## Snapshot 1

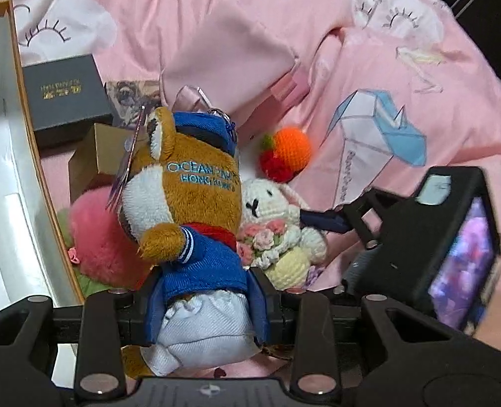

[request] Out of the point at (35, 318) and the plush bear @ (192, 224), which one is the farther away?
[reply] the plush bear @ (192, 224)
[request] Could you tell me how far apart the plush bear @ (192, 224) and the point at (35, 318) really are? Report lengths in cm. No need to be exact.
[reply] around 7 centimeters
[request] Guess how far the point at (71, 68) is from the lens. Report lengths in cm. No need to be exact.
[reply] around 28 centimeters
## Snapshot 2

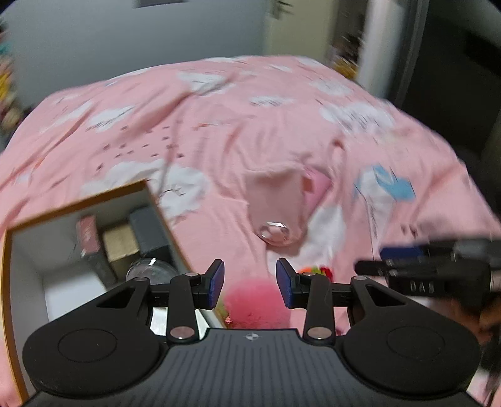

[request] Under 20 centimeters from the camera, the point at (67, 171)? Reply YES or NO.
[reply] NO
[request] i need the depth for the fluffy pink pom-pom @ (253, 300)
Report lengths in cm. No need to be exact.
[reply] around 24 centimeters
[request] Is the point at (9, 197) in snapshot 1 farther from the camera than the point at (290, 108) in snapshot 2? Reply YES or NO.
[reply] NO
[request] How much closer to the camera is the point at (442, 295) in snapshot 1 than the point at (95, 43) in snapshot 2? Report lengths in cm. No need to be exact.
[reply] 105 centimeters
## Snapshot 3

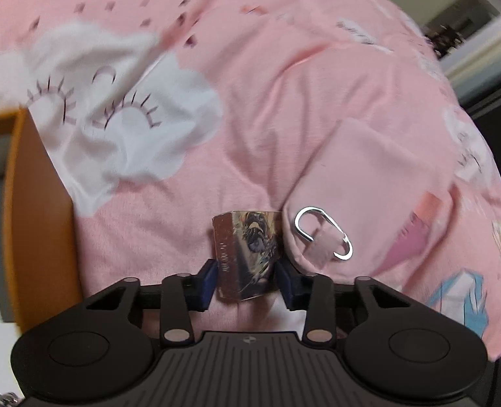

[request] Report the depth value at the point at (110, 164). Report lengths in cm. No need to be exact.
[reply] around 16 centimeters
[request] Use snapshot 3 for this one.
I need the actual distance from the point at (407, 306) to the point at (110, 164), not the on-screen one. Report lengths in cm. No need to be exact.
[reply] around 20 centimeters
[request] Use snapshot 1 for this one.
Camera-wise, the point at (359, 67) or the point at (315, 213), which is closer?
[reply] the point at (315, 213)
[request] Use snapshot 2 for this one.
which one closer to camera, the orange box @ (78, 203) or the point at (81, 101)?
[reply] the orange box @ (78, 203)
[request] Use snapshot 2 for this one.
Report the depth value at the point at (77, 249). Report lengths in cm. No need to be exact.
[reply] around 26 centimeters
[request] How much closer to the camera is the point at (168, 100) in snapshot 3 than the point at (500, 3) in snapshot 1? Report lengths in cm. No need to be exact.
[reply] 121 centimeters
